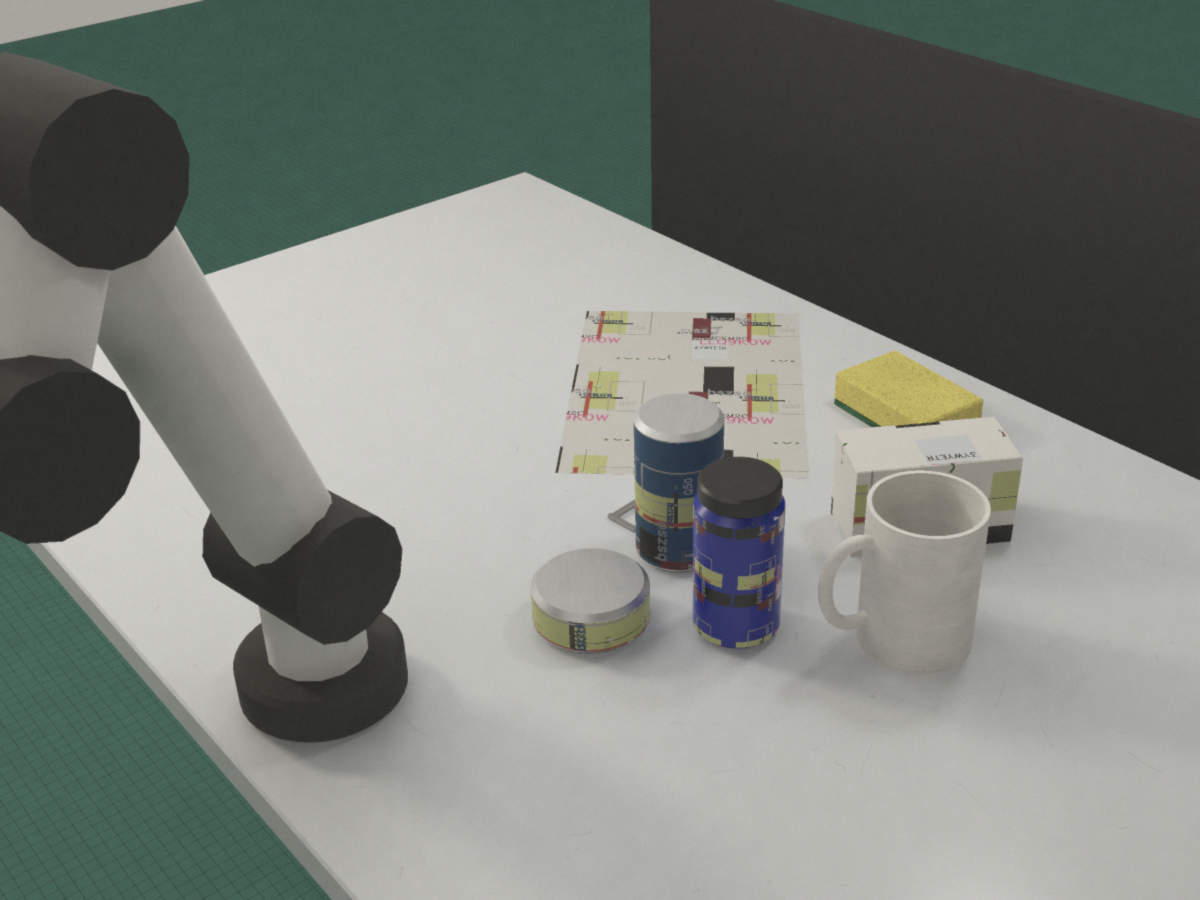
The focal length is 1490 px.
> how far apart the sponge located at (901, 393) and the can located at (671, 474)
Roughly is fine. Say it as you would aloud.
twelve inches
> quick q: the sponge located at (901, 393) under 100 inches from the cam?
yes
> So how far is the jar located at (738, 551) from the mug located at (915, 571)? Roughly is fine. Say it as you would aloud.
five inches
> which one is more distant point (168, 166) or the jar located at (738, 551)
the jar located at (738, 551)
> Say the depth of the mug located at (915, 571). Roughly is fine. Say it as you would aloud.
thirty-eight inches
> In this picture, how far from the camera is the can located at (671, 474)? Roughly is fine. Say it as you would aloud.
forty-two inches
> Point (844, 525) — depth? Roughly is fine. Say it as you would aloud.
forty-five inches
